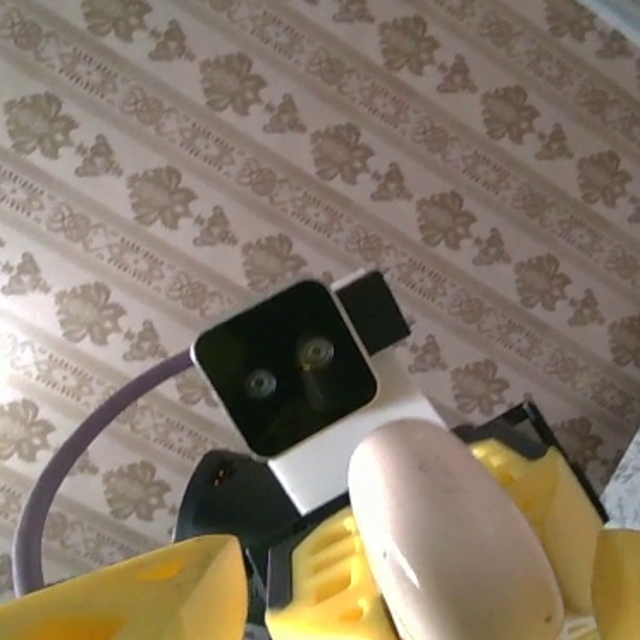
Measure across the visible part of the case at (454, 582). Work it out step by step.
Actual size: about 2.4 cm
Opposite edges: (390, 612), (539, 544)
Size in pixels = sqrt((539 - 390)^2 + (612 - 544)^2) = 164 px
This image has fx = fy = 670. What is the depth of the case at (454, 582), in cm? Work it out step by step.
Depth = focal length * actual size / size in pixels = 670 * 2.4 / 164 = 9.8 cm
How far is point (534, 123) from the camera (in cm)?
77.0
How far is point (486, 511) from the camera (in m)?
0.10
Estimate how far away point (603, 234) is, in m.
0.79
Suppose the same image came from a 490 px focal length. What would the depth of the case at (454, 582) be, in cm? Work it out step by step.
Depth = focal length * actual size / size in pixels = 490 * 2.4 / 164 = 7.2 cm
